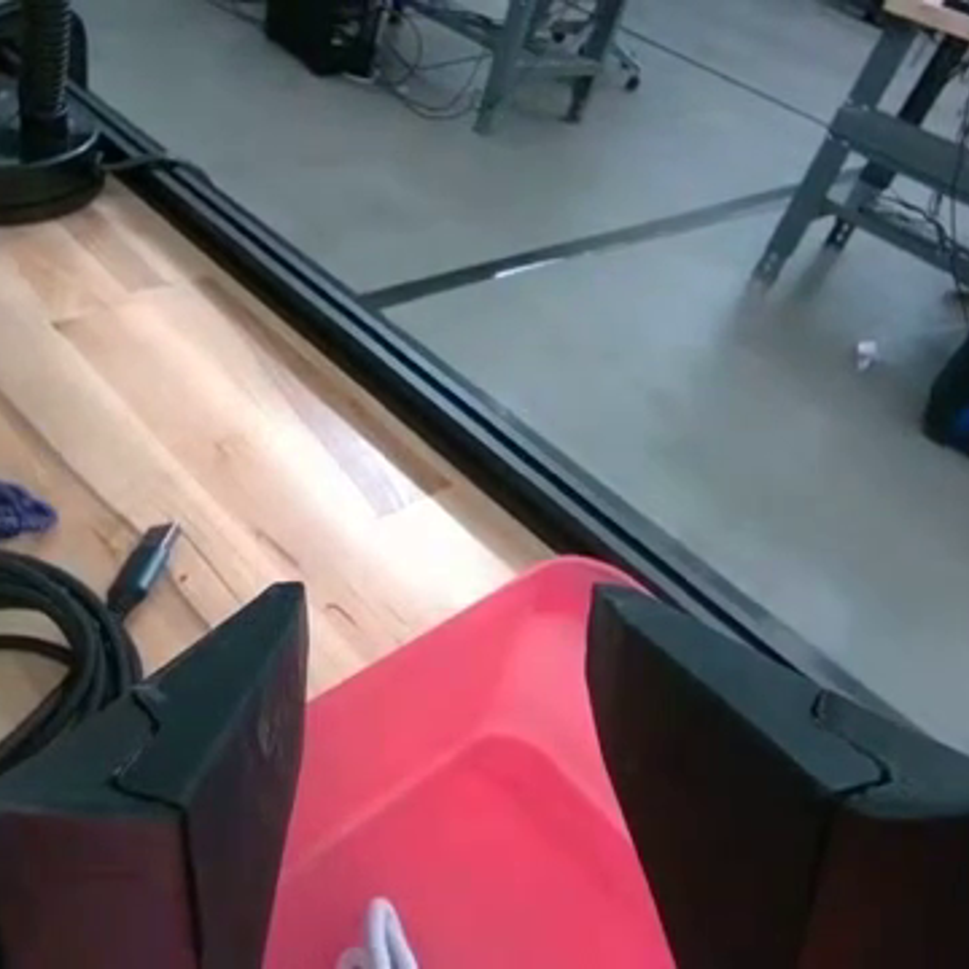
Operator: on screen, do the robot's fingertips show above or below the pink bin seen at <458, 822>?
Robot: above
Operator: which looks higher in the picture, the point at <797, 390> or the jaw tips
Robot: the point at <797, 390>
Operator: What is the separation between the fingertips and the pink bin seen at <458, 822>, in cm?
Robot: 15.6 cm
